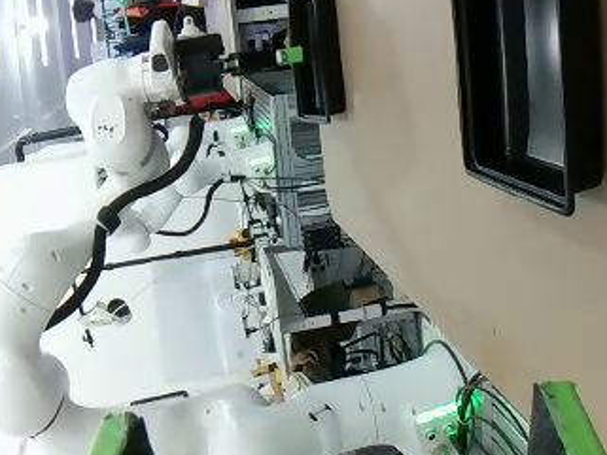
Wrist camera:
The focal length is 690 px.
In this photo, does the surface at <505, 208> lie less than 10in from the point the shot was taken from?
no
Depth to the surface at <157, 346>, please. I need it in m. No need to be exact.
Approximately 2.85m.
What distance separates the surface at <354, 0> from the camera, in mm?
That's 766mm.
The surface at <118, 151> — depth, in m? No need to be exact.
The depth is 0.96m.
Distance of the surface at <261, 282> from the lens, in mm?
Somewhere near 2753mm.
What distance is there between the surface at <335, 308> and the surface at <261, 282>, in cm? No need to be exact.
Roughly 37cm.
